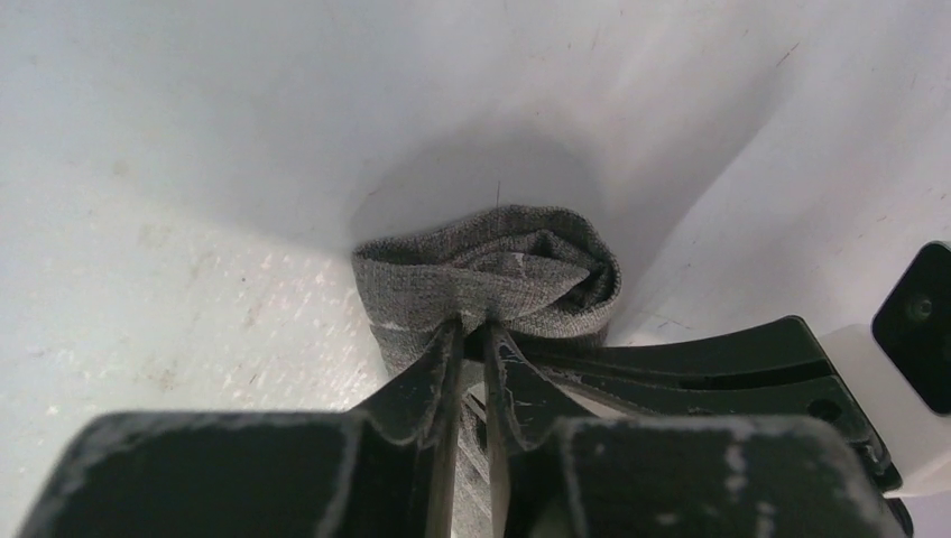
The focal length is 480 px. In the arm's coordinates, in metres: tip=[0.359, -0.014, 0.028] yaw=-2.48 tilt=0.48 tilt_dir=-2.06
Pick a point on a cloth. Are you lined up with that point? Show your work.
Cloth: at (516, 268)
Spot straight below the gripper: (468, 322)
Error right in the picture ≈ 0.018 m
Error up in the picture ≈ 0.012 m
Picture right, in the arm's axes = (cos(yaw), sin(yaw)) = (cos(-2.48), sin(-2.48)) = (-0.789, -0.614)
Picture up, in the arm's axes = (-sin(yaw), cos(yaw)) = (0.614, -0.789)
Move = error right · picture right + error up · picture up = 0.018 · (-0.789, -0.614) + 0.012 · (0.614, -0.789) = (-0.007, -0.021) m
Target = tip + move = (0.359, -0.014) + (-0.007, -0.021) = (0.352, -0.035) m
Distance to move = √((-0.007)² + (-0.021)²) = 0.022 m
Lined up (within 0.02 m)? 0.022 ≥ 0.02, so no
